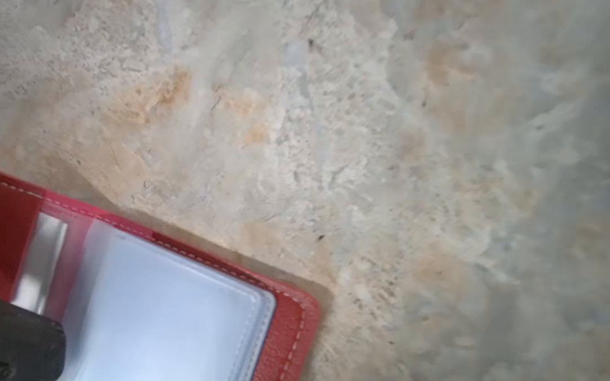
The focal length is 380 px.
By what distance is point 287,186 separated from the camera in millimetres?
119

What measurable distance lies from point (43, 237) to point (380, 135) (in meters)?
0.11

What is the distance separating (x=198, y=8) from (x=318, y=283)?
95 millimetres

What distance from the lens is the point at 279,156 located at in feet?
0.40

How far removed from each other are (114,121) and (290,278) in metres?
0.08

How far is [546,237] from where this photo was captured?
0.11 m

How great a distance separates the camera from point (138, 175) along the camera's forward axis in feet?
0.42

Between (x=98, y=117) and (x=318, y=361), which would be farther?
(x=98, y=117)

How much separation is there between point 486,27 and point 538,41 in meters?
0.01

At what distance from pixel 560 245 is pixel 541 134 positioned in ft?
0.08

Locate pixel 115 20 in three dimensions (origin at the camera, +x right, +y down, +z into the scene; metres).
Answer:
(-0.072, -0.060, 0.141)

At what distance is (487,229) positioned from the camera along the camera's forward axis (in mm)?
110

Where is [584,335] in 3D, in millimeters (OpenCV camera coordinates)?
(61, 32, 103)

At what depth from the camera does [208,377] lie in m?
0.10

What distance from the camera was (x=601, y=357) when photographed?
0.10 meters

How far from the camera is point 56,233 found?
11.0cm

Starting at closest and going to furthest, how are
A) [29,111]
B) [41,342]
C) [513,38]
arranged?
[41,342] → [513,38] → [29,111]

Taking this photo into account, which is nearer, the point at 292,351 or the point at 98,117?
the point at 292,351

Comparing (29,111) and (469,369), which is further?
(29,111)

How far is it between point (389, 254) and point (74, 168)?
11.4 cm

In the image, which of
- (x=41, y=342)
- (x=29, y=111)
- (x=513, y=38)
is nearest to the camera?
(x=41, y=342)

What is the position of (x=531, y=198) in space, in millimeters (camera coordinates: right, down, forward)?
(51, 3, 110)

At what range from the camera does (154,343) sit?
10.3 centimetres
